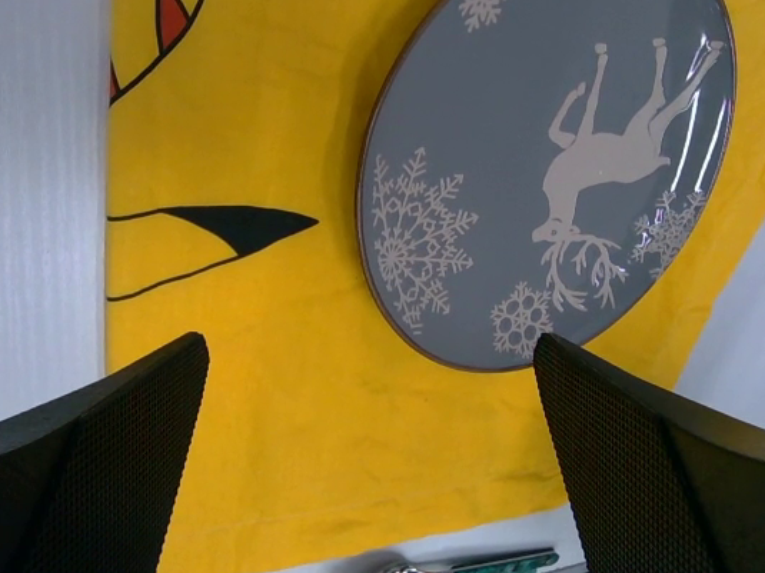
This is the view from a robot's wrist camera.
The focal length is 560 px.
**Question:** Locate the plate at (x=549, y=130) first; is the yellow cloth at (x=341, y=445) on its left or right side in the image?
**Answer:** Left.

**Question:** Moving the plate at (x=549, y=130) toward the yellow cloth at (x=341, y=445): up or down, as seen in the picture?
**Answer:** Down.

